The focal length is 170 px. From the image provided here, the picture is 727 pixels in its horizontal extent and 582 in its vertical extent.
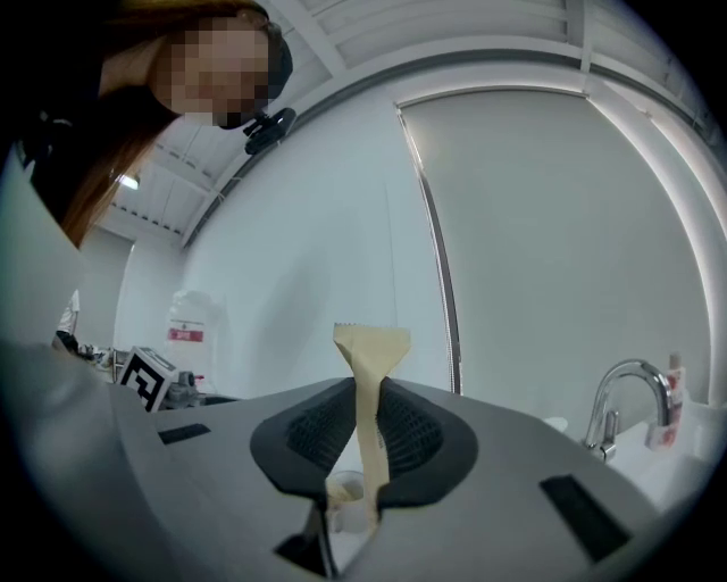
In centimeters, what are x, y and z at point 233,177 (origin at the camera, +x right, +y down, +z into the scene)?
(-158.8, -138.3, 154.1)

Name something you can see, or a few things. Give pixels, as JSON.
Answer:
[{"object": "masking tape", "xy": [369, 357]}]

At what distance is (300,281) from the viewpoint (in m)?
0.562

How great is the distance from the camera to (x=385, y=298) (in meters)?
0.405

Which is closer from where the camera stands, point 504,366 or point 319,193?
point 504,366

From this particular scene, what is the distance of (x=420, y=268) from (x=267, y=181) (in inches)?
53.33

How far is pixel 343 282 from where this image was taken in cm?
47.3

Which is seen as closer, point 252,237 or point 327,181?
point 327,181

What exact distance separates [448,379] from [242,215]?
159.9 centimetres

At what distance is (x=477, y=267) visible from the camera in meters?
0.469

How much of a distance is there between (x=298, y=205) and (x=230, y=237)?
880 millimetres

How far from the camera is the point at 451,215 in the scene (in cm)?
54.5

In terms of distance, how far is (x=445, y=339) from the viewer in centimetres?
32.5

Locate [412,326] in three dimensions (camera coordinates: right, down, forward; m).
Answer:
(0.105, 0.076, 0.360)

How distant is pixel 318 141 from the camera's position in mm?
869

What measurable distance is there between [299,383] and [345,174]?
77.7 cm

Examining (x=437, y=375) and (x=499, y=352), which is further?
(x=499, y=352)

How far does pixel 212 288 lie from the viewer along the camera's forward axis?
1.068 metres
